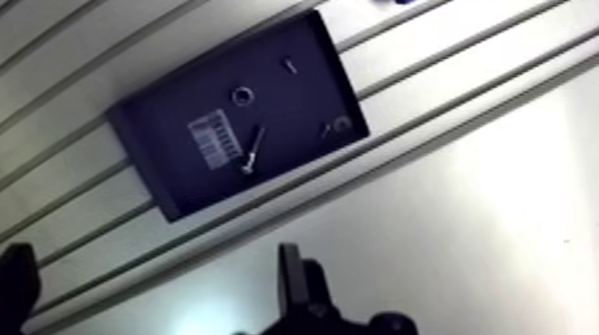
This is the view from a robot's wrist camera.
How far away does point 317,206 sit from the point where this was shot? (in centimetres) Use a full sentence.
From the lens, point 317,206 is about 50.1 cm away.
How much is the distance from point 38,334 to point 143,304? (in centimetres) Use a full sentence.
From point 38,334 to point 143,304 it is 15.7 cm.
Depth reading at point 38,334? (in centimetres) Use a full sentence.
In this image, the depth of point 38,334 is roughly 53.1 cm.
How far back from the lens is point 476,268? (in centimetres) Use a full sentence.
Point 476,268 appears at a camera distance of 54.1 cm.
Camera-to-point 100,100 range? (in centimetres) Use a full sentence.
The z-distance from the camera to point 100,100 is 45.0 cm.
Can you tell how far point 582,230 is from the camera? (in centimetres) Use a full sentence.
Measured from the camera, point 582,230 is 54.2 cm away.
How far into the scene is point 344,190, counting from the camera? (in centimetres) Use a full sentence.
Point 344,190 has a depth from the camera of 50.1 cm.
